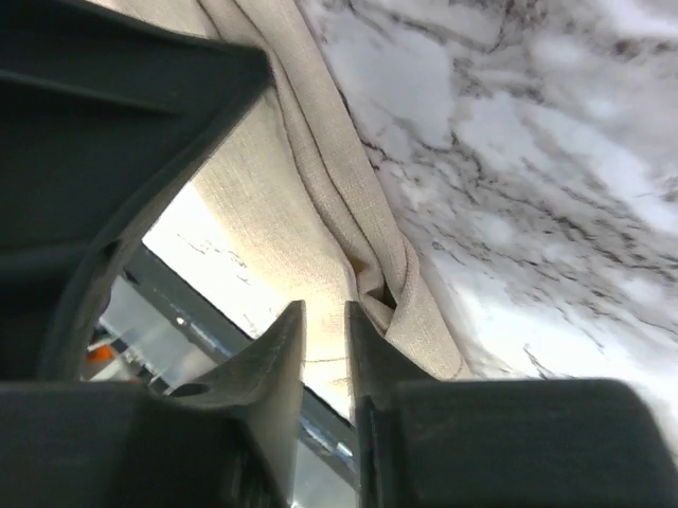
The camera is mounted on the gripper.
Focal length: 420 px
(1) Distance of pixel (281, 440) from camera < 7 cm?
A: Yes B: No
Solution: B
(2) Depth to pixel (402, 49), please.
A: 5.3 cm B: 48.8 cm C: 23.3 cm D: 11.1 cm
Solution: D
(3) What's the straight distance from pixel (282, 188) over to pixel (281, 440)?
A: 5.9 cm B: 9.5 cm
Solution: B
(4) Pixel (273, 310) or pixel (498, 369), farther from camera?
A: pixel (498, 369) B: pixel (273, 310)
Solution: B
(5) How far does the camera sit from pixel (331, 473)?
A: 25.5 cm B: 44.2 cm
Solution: B
